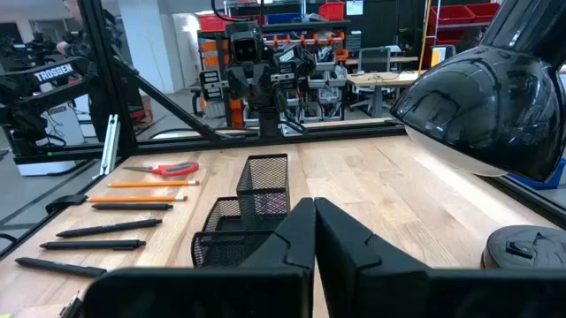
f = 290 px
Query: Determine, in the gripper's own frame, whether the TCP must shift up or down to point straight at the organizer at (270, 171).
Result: down
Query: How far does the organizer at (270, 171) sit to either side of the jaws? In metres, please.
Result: 0.029m to the left
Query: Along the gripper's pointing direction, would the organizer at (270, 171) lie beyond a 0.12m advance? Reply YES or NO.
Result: YES
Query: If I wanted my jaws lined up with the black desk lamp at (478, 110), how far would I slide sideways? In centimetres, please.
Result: 12.8cm to the right
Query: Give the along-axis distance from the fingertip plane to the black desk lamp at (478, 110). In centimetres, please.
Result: 10.5cm
